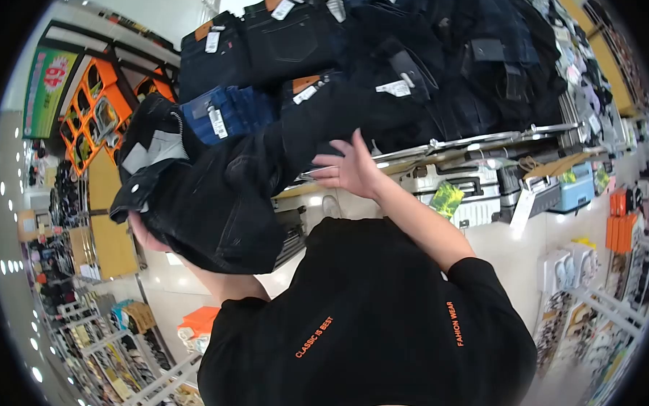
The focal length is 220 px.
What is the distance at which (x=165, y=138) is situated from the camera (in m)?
0.241

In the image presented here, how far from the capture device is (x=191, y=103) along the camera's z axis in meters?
0.542

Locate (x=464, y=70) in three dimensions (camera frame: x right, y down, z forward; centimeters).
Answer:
(35.6, -34.2, 41.4)

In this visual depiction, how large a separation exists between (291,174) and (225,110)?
380 mm

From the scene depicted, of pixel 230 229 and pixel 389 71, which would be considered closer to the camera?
pixel 230 229

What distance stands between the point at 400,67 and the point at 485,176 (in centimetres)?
55.0

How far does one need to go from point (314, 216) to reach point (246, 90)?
1015 mm

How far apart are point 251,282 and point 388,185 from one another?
1.029 ft

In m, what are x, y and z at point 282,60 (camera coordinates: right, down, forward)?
(-0.132, -0.439, 0.578)

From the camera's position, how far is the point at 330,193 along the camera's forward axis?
1.474 meters

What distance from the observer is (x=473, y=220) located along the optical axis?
0.729 m

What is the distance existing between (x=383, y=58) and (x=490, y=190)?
0.647 metres

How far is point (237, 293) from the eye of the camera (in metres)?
0.350

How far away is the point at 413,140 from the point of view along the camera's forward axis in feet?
1.784

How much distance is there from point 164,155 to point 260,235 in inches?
6.88

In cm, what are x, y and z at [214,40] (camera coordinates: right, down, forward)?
(-37.7, -55.3, 54.3)

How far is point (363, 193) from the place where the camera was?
45.4 cm

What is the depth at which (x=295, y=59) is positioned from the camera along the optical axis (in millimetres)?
578

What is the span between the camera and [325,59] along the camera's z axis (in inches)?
22.71
